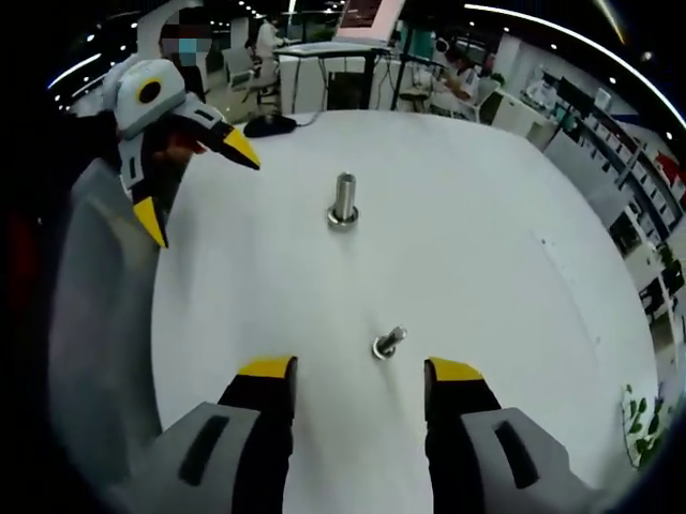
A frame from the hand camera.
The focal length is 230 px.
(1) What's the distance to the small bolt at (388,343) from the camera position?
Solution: Roughly 16.7 centimetres from the viewpoint.
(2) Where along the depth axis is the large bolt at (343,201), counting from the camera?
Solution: It's about 23.1 centimetres away.
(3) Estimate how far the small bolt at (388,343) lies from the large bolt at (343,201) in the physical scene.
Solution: Just about 14.6 centimetres.
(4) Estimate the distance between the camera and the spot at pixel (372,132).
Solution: It's 42.3 centimetres away.
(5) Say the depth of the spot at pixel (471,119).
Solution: 165.0 centimetres from the camera.
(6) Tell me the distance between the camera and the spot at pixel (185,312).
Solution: I'd estimate 18.8 centimetres.
